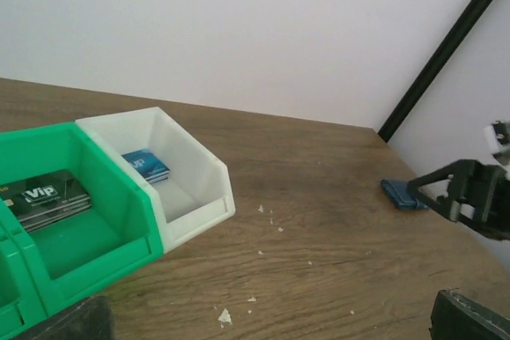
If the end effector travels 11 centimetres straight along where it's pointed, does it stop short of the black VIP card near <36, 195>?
Yes.
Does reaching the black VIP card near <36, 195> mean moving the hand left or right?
That's left.
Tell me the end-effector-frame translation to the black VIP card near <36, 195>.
It's 25.5 centimetres left, 9.1 centimetres down and 26.2 centimetres forward in the gripper's frame.
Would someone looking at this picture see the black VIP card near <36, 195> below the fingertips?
No.
